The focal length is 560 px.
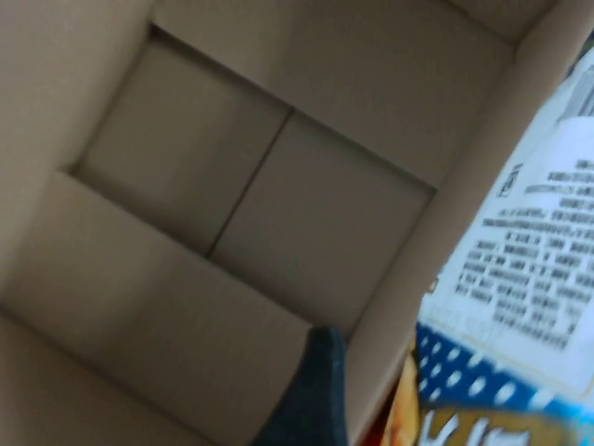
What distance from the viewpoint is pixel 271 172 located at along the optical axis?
0.337 meters

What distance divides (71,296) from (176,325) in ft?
0.225

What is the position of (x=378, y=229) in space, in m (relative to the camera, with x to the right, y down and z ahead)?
(0.050, -0.001, 0.329)

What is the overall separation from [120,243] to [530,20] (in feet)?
0.852

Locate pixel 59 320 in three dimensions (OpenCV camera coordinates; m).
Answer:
(-0.142, 0.055, 0.344)

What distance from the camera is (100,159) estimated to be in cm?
34.7

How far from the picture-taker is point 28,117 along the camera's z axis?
0.291 metres

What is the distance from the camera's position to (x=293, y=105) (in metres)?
0.333

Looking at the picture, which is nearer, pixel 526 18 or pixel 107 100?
pixel 526 18

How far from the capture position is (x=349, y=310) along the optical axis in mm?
329

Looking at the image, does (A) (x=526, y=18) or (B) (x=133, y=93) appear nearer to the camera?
(A) (x=526, y=18)

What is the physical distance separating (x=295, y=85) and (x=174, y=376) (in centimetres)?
18.6

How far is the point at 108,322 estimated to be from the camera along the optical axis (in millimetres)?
337

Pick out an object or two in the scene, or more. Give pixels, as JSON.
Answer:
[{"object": "bag", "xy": [520, 280]}]

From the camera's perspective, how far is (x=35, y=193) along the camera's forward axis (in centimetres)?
33.4

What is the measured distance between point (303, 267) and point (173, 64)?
14.6 cm

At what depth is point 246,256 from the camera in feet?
1.108
